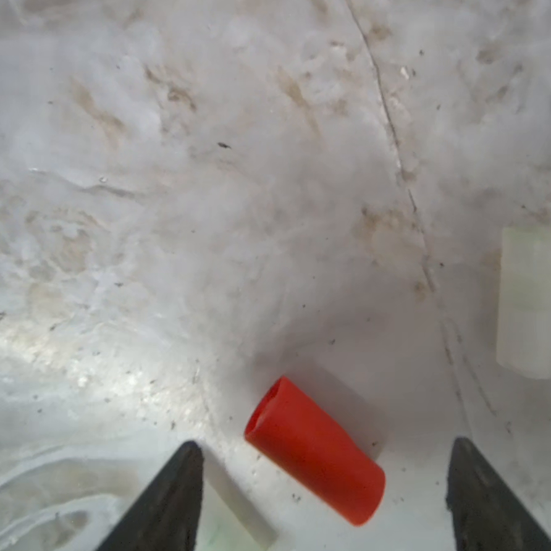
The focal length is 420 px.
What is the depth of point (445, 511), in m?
0.125
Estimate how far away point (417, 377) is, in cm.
12.1
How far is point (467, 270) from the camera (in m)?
0.118
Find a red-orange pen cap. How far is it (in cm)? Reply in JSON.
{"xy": [314, 451], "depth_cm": 11.0}
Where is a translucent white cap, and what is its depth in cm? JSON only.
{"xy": [529, 300], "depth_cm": 11.7}
